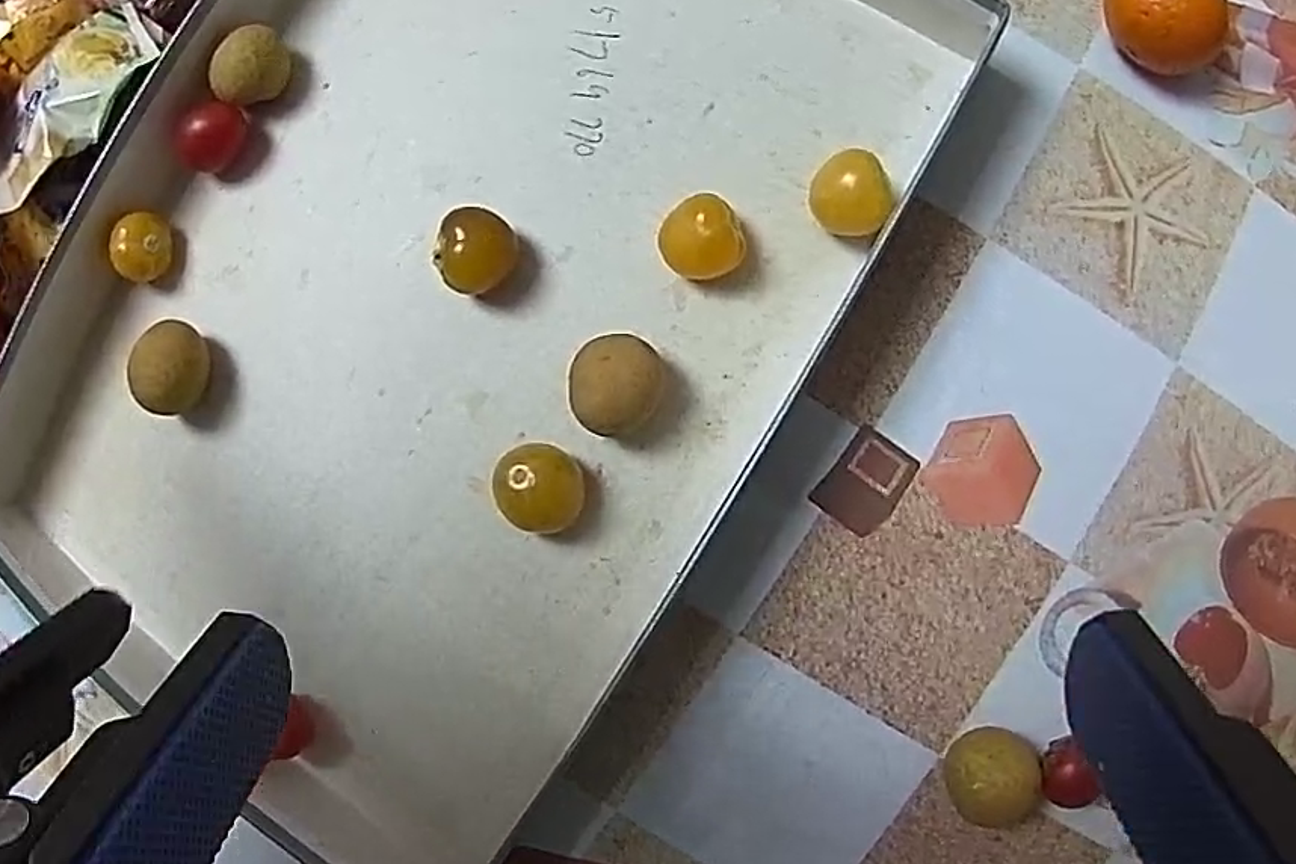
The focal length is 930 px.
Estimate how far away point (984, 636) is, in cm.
23.6
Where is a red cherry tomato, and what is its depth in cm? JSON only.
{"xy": [207, 133], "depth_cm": 25.3}
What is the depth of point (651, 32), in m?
0.261
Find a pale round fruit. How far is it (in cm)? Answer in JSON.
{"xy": [618, 379], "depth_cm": 22.7}
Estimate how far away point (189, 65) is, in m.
0.252
